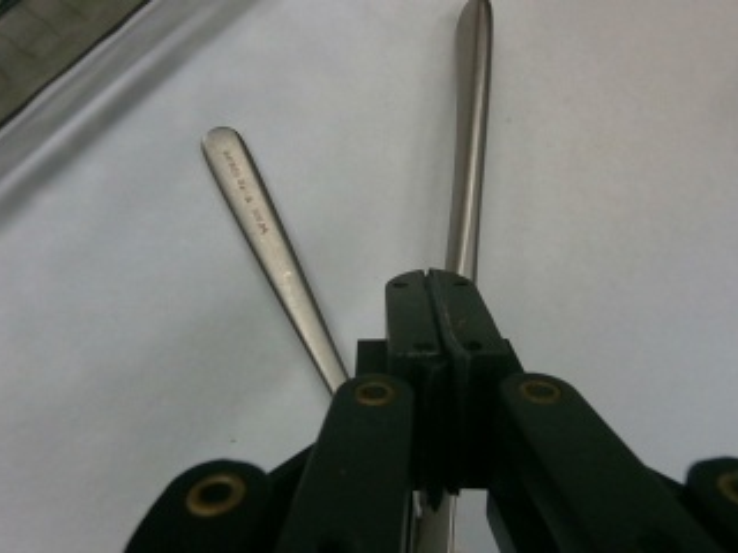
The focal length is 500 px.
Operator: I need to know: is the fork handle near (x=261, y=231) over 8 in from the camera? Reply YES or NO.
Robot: NO
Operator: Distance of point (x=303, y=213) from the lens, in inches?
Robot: About 6.3 in from the camera.
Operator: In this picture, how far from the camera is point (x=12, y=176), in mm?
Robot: It's 153 mm away.
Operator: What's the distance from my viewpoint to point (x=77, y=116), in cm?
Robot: 15.8 cm or so.
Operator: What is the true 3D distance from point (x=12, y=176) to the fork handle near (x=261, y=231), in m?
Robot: roughly 0.076 m
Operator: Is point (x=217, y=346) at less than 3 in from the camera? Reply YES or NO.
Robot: NO
